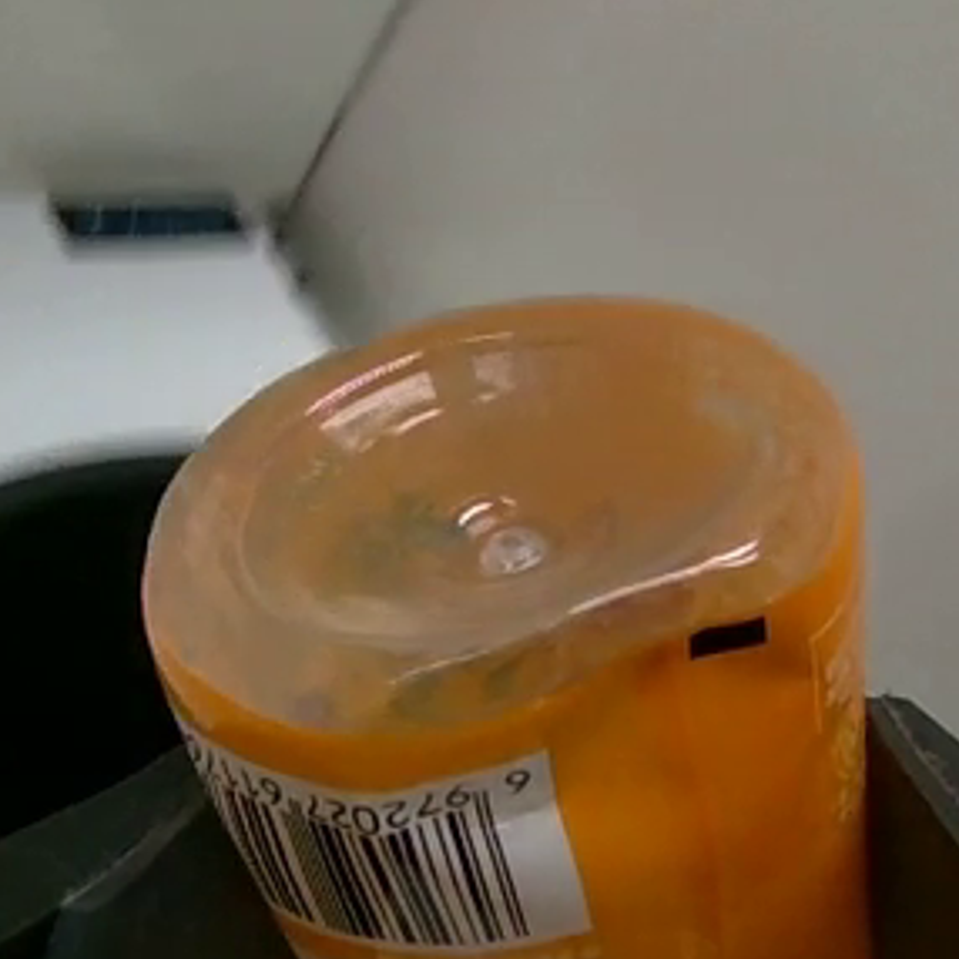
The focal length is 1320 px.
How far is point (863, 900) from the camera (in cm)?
13.0
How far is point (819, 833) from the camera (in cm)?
11.4
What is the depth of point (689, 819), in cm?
10.3
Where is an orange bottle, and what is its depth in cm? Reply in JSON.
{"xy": [504, 585], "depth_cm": 10.5}
